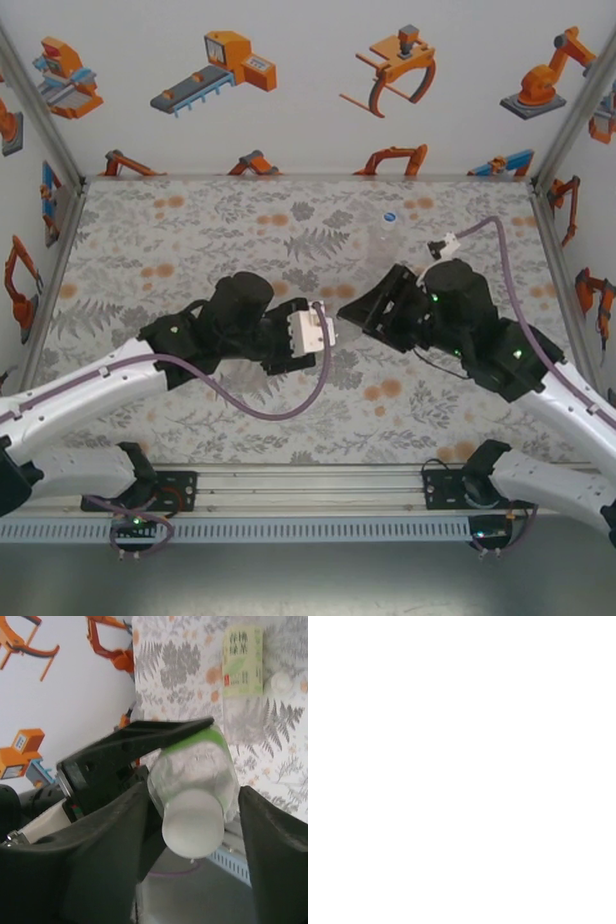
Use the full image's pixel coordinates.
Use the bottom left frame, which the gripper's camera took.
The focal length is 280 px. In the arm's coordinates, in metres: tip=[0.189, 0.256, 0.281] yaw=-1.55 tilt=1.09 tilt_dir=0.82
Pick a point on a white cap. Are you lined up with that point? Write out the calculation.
White cap: pixel (193, 829)
Where the gripper would land if lowered straight down: (192, 789)
Error right in the picture ≈ 0.013 m
Error up in the picture ≈ -0.015 m
Picture right, in the arm's axes = (cos(yaw), sin(yaw)) = (cos(-1.55), sin(-1.55)) = (0.021, -1.000)
Picture up, in the arm's axes = (-sin(yaw), cos(yaw)) = (1.000, 0.021)
Move = error right * picture right + error up * picture up = 0.013 * (0.021, -1.000) + (-0.015) * (1.000, 0.021) = (-0.015, -0.013) m
Target = tip + move = (0.189, 0.256) + (-0.015, -0.013) = (0.174, 0.243) m
Length of the move = sqrt((-0.015)^2 + (-0.013)^2) = 0.01985 m
Lined up (within 0.02 m)? 0.01985 < 0.02, so yes
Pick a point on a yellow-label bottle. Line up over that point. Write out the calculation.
Yellow-label bottle: pixel (243, 660)
Where the gripper would land if lowered straight down: (192, 789)
Error right in the picture ≈ -0.175 m (as if seen from straight overhead; perspective puts the point's pixel right of the landing spot)
Error up in the picture ≈ 0.101 m
Picture right, in the arm's axes = (cos(yaw), sin(yaw)) = (cos(-1.55), sin(-1.55)) = (0.021, -1.000)
Picture up, in the arm's axes = (-sin(yaw), cos(yaw)) = (1.000, 0.021)
Move = error right * picture right + error up * picture up = -0.175 * (0.021, -1.000) + 0.101 * (1.000, 0.021) = (0.097, 0.177) m
Target = tip + move = (0.189, 0.256) + (0.097, 0.177) = (0.286, 0.433) m
Length of the move = sqrt(0.097^2 + 0.177^2) = 0.202 m
Lined up before the move (within 0.02 m)? 0.202 >= 0.02, so no
